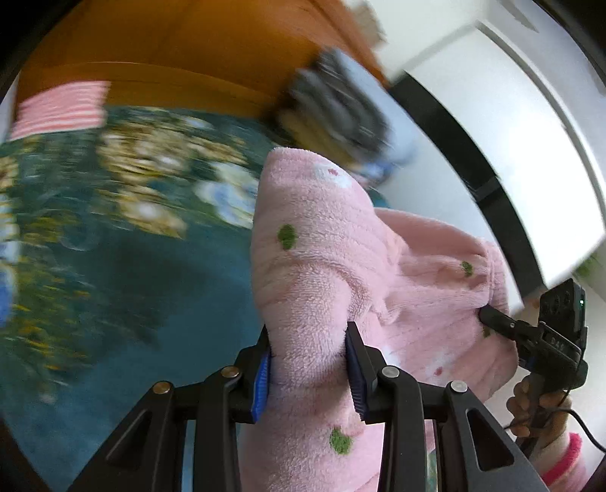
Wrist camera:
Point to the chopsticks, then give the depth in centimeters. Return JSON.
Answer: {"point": null, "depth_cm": null}
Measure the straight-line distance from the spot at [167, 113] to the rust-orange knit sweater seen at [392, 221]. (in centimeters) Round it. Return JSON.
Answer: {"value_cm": null}
